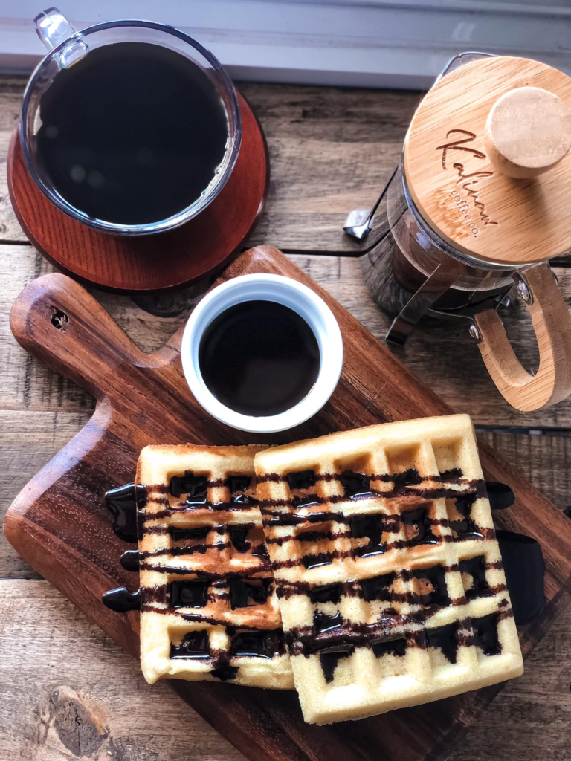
How far off is the board handle near (73, 334) from whoever took this picture? In centimetres, please. Roughly is fine. Format: JSON Answer: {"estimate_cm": 39}
Report the depth value at pixel (303, 540). In centimetres, please. Roughly is fine. Format: JSON Answer: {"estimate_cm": 36}
From where this photo was taken, how far away is the glass coffee mug? In centimetres, please. Roughly is fine. Format: JSON Answer: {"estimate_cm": 38}
What's the depth to the waffle near (386, 568)? In centimetres, please. Roughly is fine. Format: JSON Answer: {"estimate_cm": 35}
For the log: distance between pixel (251, 357) and the waffle near (386, 568)? In centimetres, please. Roughly is fine. Format: JSON Answer: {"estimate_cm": 11}
